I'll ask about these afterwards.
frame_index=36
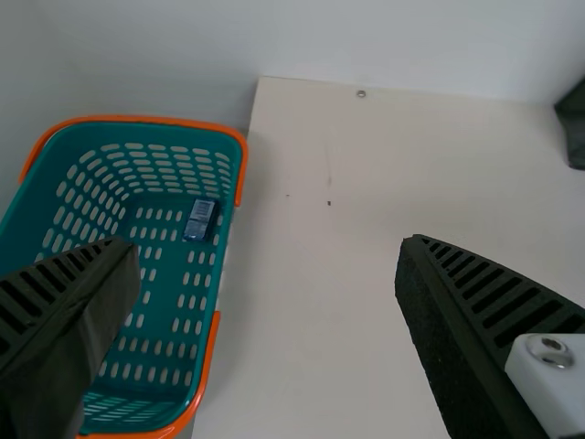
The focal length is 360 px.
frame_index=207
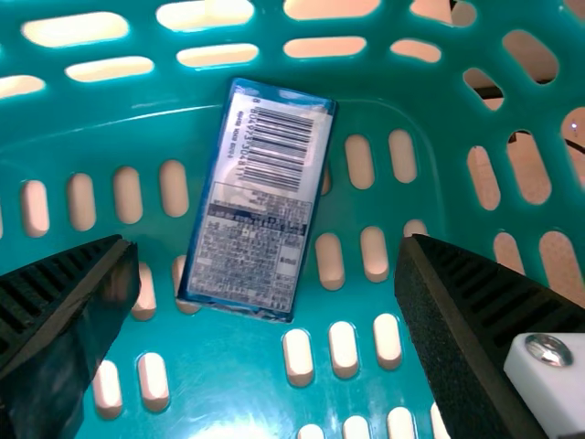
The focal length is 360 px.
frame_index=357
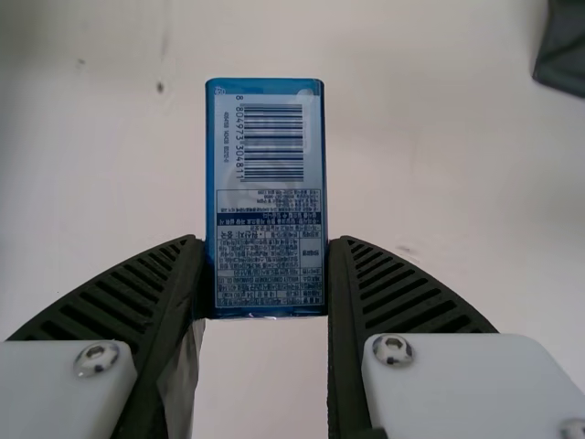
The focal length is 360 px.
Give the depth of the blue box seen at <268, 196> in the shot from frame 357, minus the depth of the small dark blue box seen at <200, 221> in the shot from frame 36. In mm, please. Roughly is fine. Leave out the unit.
-484
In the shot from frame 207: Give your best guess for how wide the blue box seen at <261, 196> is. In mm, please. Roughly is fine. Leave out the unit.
37
